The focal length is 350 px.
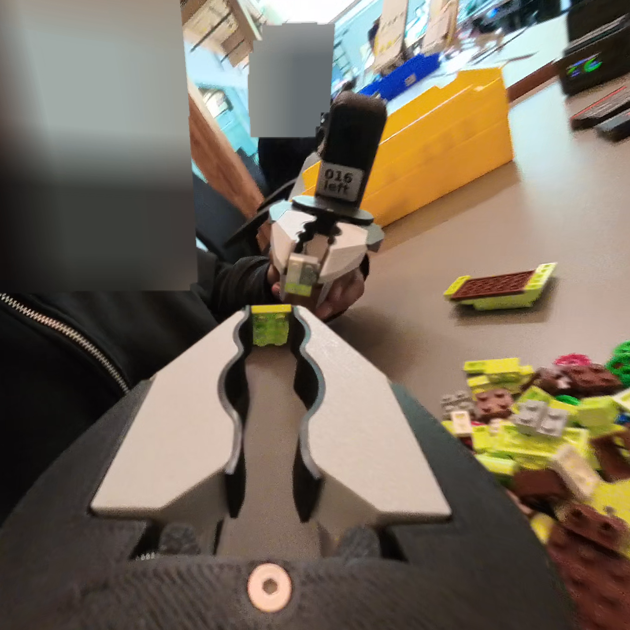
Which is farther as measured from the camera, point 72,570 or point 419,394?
point 419,394

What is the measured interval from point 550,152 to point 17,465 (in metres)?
0.564

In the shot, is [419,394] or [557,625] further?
[419,394]

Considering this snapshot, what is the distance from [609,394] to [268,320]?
163mm

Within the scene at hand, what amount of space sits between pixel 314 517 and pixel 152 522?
0.034m

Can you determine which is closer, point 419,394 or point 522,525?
point 522,525

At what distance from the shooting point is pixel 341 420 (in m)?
0.081

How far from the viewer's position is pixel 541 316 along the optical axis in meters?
0.250

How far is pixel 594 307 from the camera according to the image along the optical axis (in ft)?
0.772

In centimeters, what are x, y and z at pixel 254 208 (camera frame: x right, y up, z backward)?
(-33.9, 56.3, -192.9)

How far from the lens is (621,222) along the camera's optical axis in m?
0.288

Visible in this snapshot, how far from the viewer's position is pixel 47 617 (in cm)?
3.9

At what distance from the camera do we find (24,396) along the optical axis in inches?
7.27

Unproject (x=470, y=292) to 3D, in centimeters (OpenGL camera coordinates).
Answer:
(11.3, 1.5, -28.4)

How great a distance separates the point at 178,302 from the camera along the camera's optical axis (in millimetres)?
328

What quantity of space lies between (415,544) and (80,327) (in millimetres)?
247

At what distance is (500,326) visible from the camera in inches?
10.25

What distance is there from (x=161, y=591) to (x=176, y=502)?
0.016m

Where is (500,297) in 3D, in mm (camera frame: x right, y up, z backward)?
(125, 11, -265)

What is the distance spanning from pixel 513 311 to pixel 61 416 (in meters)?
0.306

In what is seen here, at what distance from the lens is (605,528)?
12.9cm
